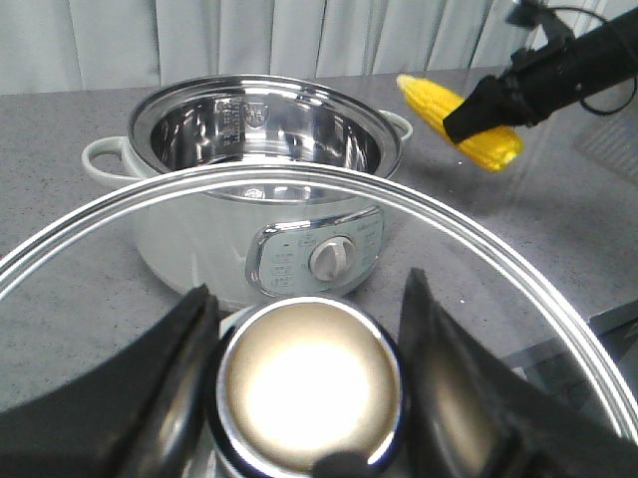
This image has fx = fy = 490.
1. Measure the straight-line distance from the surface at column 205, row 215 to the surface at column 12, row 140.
That's roughly 41.0 cm.
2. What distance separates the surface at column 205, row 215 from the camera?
Maybe 35.4 cm.
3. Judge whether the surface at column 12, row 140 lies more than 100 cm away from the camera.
No
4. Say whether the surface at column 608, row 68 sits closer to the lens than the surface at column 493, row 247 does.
No
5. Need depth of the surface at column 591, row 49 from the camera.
Approximately 43.1 cm.
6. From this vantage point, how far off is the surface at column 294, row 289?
Roughly 37.8 cm from the viewpoint.
